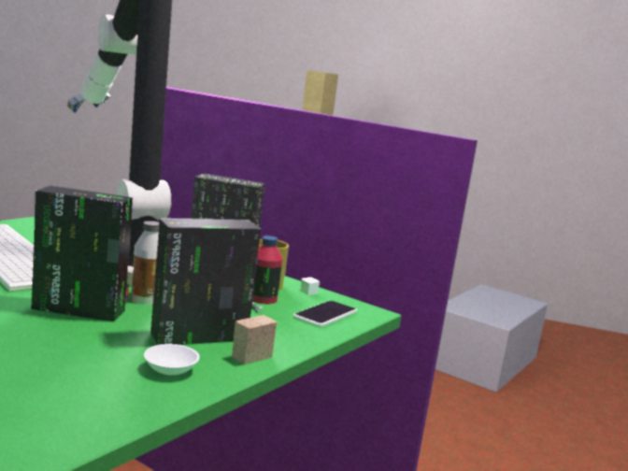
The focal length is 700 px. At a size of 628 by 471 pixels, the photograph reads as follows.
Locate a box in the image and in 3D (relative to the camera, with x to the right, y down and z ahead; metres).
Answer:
(80, 252), at (-0.405, 0.030, 1.202)

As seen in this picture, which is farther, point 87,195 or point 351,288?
point 351,288

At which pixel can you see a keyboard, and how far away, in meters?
[0,253], 1.461 meters

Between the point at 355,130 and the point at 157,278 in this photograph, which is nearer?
the point at 157,278

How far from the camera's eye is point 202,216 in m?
1.588

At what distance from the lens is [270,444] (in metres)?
1.999

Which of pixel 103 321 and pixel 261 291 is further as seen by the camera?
pixel 261 291

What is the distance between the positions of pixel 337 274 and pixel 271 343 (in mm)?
657

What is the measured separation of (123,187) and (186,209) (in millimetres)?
677

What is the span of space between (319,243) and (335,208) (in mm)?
106

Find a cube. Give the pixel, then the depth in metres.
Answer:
(309, 286), 1.515 metres

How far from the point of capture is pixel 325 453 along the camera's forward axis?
1891 millimetres

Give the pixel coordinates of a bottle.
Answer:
(145,264)

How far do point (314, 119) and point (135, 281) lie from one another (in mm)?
688

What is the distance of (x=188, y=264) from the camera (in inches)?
44.73

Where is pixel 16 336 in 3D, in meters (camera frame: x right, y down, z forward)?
(-0.481, 0.164, 1.114)

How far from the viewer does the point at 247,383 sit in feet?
3.488

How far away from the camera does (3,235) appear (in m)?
1.589

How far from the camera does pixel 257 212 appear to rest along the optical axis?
1.581m

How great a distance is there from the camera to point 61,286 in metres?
1.218

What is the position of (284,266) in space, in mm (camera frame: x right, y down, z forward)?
(-64, 68, 1519)
